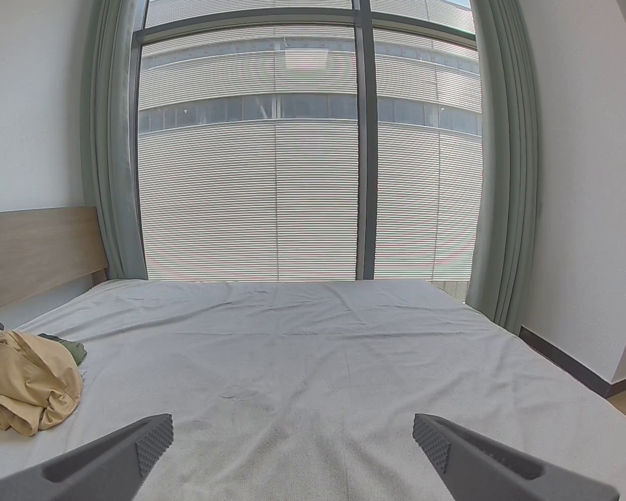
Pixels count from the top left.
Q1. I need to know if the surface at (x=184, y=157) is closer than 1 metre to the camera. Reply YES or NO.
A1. NO.

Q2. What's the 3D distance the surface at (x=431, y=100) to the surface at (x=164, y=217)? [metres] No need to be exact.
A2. 1.77

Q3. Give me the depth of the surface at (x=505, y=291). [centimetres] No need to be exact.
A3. 141

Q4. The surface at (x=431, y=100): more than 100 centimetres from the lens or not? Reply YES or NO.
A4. YES.

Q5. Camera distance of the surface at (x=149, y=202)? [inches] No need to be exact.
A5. 58

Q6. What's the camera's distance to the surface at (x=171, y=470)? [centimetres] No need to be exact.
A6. 29

